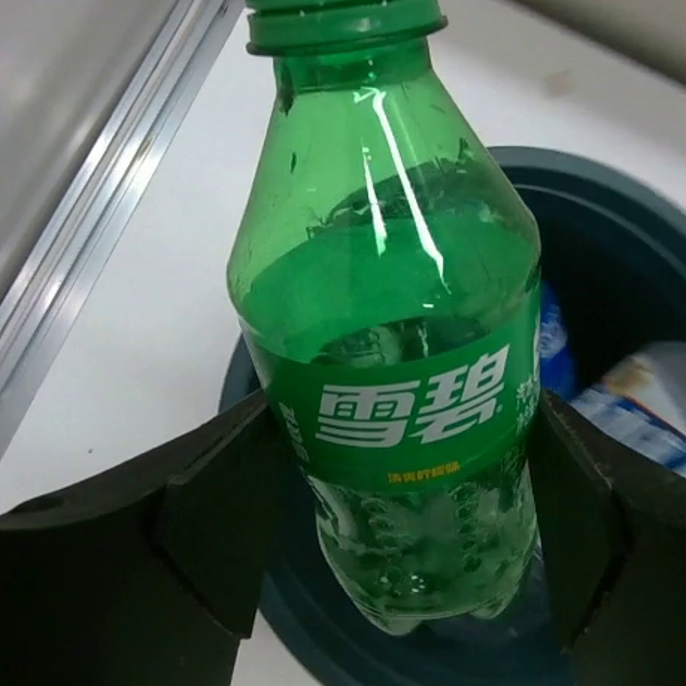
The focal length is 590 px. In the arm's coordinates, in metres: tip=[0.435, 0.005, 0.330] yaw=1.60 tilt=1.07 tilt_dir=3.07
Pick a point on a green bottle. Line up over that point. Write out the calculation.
Green bottle: pixel (385, 261)
Where the gripper would land: (407, 399)
Error right in the image ≈ -0.010 m
Error up in the image ≈ 0.019 m
Image right, in the arm's axes = (cos(yaw), sin(yaw)) = (cos(1.60), sin(1.60)) = (-0.029, 1.000)
Image up, in the arm's axes = (-sin(yaw), cos(yaw)) = (-1.000, -0.029)
Move = error right * image right + error up * image up = -0.010 * (-0.029, 1.000) + 0.019 * (-1.000, -0.029) = (-0.019, -0.011) m
Target = tip + move = (0.435, 0.005) + (-0.019, -0.011) = (0.416, -0.006) m
Length of the move = sqrt((-0.019)^2 + (-0.011)^2) = 0.022 m
Lined up already (within 0.02 m)? 0.022 >= 0.02, so no
